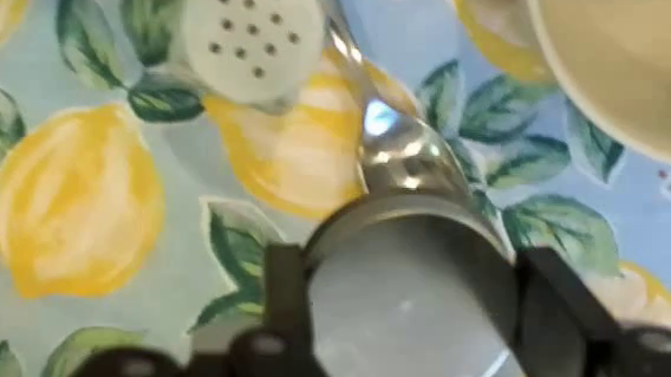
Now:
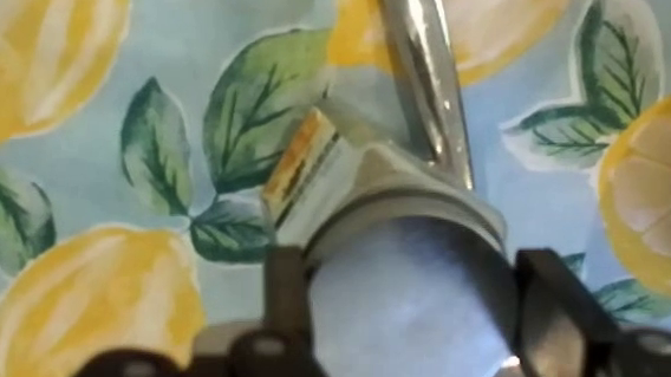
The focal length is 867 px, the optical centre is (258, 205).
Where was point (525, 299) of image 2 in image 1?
on the gripper
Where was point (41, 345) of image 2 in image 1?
[32, 221]
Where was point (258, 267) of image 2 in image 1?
[190, 121]
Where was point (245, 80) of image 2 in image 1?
out of view
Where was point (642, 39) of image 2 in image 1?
out of view
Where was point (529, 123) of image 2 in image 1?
out of view
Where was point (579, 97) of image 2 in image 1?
out of view
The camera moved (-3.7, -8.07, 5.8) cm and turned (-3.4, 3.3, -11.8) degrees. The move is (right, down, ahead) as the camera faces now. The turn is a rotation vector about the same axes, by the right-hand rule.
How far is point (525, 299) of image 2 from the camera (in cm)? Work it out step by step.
Same point in image 1: it moves with the camera, so can't triangulate
Estimated depth ≈ 16.3 cm
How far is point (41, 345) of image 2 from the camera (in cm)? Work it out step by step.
Same point in image 1: (32, 221)
Lens distortion: small
Without the rotation = (32, 221) rotated by (3.4, -3.3, 11.8) degrees = (-16, 117)
Shift in y = 117 - 345 = -228 px
Pixels from centre = 117 - 205 = -88 px
Depth = (focal length · move down - pixels from centre · move ahead) / shift = (867 · (-8.07) - (-88) · 5.8) / (-228) = (-6996.69 - (-510.4)) / (-228) = -6486.29 / (-228) = 28.4 cm
